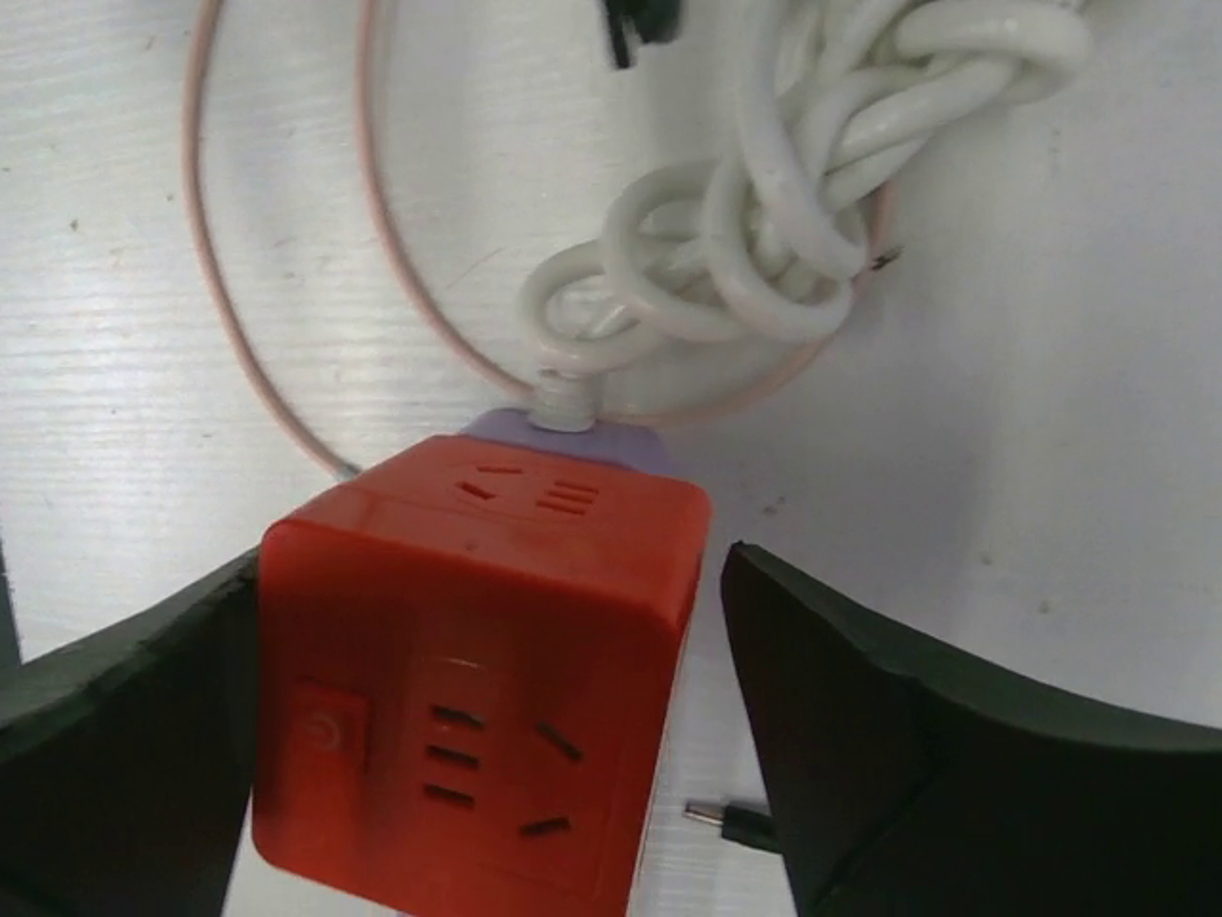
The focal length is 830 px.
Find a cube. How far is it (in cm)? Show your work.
Location: (470, 669)
Opposite edges: (258, 638), (664, 722)
Size in the image = sqrt((664 - 258)**2 + (722 - 638)**2) = 415 px
True size ~ 5.8 cm
Depth = focal length * true size / size in the image = 830 * 5.8 / 415 = 11.6 cm
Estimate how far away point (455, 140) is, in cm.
18.5
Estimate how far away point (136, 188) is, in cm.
20.3
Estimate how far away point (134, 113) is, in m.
0.199
